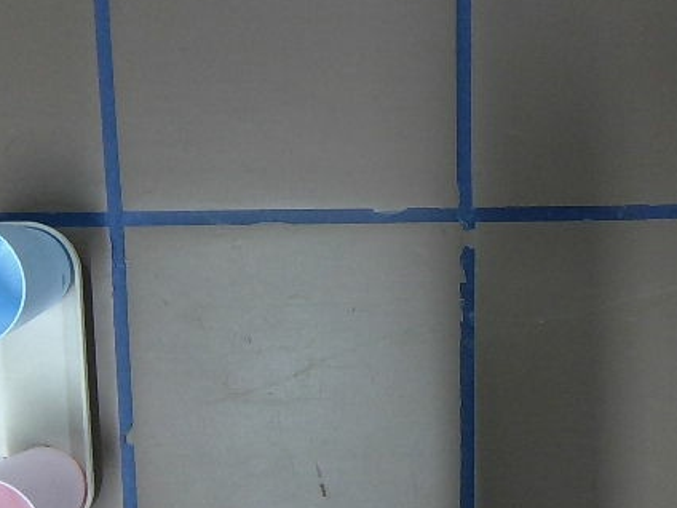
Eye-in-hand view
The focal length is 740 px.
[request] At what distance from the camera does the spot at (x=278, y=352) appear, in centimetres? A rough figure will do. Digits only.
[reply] 52
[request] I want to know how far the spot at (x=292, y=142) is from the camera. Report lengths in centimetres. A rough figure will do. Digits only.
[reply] 50
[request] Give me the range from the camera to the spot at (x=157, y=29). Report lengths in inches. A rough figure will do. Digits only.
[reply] 20
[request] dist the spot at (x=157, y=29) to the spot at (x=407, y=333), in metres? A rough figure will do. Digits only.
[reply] 0.26
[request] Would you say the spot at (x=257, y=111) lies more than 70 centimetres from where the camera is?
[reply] no
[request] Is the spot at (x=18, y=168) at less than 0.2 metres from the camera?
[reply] no
